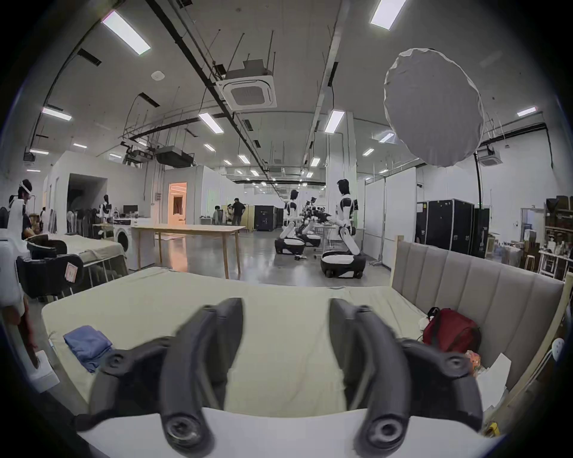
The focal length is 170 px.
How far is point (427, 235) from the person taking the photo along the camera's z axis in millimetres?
3329

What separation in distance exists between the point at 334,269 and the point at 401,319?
184.4 centimetres

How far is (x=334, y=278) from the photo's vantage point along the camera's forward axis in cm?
248.1

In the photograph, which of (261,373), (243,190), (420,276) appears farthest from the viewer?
(243,190)

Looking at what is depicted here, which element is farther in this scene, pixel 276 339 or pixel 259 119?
pixel 259 119

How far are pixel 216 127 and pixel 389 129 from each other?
6.965 metres

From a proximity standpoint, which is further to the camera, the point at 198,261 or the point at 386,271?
the point at 198,261

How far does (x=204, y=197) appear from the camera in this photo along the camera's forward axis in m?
6.744

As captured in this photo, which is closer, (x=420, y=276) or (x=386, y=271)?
(x=420, y=276)

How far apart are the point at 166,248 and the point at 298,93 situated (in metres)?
6.324

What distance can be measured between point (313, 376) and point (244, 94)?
3.808 m

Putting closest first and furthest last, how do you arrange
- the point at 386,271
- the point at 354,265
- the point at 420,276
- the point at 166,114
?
1. the point at 420,276
2. the point at 354,265
3. the point at 386,271
4. the point at 166,114

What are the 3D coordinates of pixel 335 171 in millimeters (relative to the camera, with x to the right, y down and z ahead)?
(1783, -2119, 5773)

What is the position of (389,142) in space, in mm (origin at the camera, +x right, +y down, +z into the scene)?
(4847, -4113, 6353)

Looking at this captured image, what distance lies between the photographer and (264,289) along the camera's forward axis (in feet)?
3.494

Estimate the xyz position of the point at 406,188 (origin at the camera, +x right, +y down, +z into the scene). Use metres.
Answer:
(1.954, -0.661, 2.260)

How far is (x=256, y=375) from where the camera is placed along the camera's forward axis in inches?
15.03

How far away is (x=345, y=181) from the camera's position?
254.9cm

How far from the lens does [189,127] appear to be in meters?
6.190

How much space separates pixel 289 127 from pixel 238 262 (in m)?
6.605

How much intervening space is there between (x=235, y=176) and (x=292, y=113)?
429.0 cm

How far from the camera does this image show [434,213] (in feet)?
10.041

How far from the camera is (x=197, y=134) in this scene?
687.7 centimetres
